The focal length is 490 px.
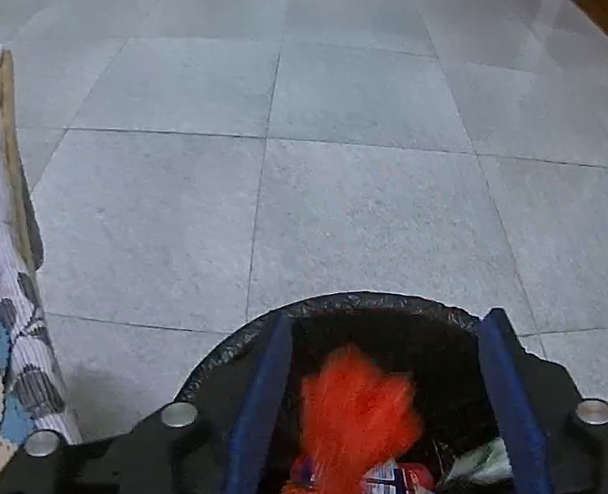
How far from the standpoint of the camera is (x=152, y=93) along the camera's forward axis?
1.144 meters

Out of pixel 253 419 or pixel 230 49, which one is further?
pixel 230 49

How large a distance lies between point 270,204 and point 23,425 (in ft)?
2.616

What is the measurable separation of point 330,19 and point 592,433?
1.622 metres

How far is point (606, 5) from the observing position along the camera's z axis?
1918 millimetres

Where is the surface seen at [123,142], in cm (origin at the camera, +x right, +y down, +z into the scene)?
(-40.9, -22.0, 101.5)

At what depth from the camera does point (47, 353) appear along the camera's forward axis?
0.158m

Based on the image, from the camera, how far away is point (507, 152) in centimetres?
107.3

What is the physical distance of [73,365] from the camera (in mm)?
676

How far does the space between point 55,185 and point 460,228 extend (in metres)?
0.831

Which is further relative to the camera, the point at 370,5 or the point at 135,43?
the point at 370,5

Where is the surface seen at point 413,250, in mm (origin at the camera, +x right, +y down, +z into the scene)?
(196, 7, 862)

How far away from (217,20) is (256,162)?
0.724 meters

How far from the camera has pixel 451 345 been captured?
16.96 inches

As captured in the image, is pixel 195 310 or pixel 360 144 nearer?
pixel 195 310

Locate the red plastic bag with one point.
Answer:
[358,412]

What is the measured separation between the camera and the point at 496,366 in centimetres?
9.2

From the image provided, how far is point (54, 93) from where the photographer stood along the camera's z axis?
3.708ft
